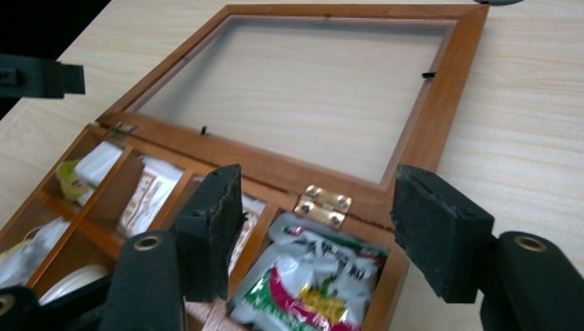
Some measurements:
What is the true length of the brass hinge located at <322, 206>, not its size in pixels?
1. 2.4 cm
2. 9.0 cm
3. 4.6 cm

1.

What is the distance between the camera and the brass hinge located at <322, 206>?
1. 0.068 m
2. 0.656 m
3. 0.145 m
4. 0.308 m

3.

